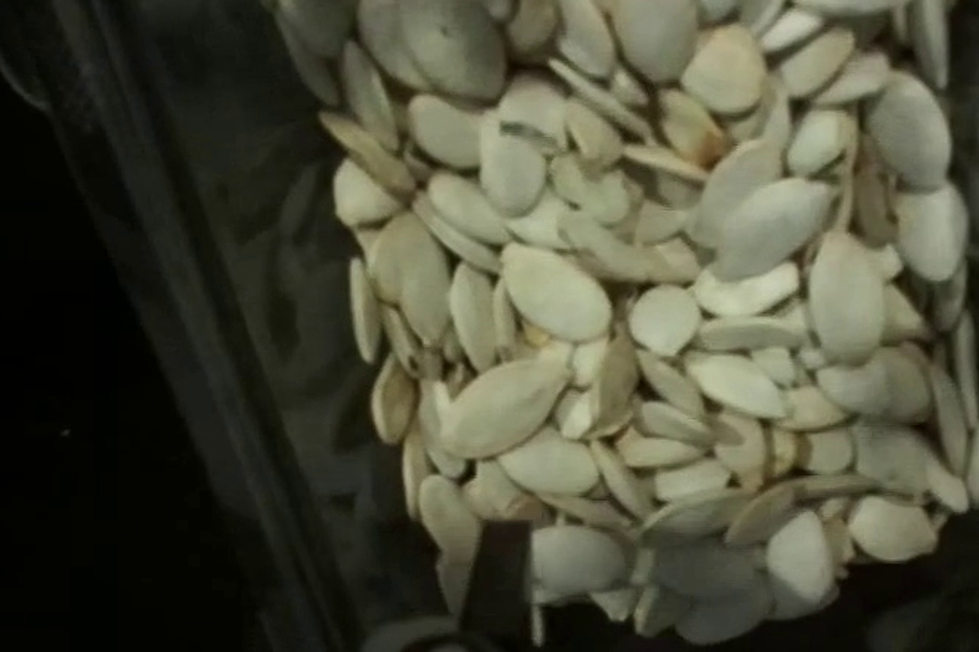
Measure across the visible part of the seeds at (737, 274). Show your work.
Actual size ~ 10.4 cm
Endpoints: (349, 294), (964, 263)
Size in the image = sqrt((964 - 349)**2 + (294 - 263)**2) = 616 px
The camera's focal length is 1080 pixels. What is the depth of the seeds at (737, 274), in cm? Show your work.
Distance = focal length * actual size / size in the image = 1080 * 10.4 / 616 = 18.2 cm
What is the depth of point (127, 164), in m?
0.140
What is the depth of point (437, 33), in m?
0.169
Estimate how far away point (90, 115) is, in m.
0.137
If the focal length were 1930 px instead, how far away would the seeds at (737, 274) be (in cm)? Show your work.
Distance = focal length * actual size / size in the image = 1930 * 10.4 / 616 = 32.6 cm
